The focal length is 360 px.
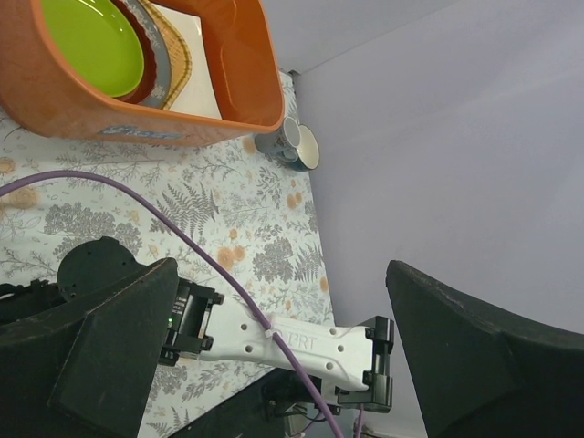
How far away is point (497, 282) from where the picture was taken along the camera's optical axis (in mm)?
778

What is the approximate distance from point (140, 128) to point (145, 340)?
0.373 metres

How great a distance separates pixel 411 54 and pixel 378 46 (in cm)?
9.2

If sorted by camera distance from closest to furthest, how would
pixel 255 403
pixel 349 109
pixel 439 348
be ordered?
pixel 439 348 → pixel 255 403 → pixel 349 109

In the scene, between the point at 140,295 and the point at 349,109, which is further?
the point at 349,109

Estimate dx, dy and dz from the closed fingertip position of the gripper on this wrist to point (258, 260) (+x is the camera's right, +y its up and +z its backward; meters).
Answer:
(-0.053, -0.061, -0.592)

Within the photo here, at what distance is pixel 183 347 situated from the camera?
0.336m

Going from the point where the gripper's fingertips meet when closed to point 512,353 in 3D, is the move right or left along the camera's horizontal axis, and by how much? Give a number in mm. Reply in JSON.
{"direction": "right", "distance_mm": 45}

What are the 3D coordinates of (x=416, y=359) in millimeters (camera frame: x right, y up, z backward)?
(43, -45, -116)

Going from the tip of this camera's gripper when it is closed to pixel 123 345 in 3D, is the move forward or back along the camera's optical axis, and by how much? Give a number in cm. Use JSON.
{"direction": "back", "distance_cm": 4.9}

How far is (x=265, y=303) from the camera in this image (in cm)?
73.4

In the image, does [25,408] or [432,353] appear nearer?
[25,408]

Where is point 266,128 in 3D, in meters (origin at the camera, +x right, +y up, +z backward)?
(-0.027, 0.144, -0.549)

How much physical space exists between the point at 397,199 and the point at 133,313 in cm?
86.2

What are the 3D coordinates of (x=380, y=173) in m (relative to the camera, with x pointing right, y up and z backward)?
(0.248, 0.125, -0.922)

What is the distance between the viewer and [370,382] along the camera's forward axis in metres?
0.370

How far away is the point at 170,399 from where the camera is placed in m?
0.520

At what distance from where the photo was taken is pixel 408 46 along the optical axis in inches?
34.45

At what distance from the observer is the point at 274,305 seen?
2.491 feet

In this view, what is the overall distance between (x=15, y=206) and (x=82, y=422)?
16.49 inches

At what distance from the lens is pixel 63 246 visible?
438 mm

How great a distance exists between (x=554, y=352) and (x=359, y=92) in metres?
0.977

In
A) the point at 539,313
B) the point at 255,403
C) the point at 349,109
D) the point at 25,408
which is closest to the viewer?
the point at 25,408

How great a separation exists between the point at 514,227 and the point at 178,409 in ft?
2.418

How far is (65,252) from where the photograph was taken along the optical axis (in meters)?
0.438

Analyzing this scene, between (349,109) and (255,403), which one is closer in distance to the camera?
(255,403)

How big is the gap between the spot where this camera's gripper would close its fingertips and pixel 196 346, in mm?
230
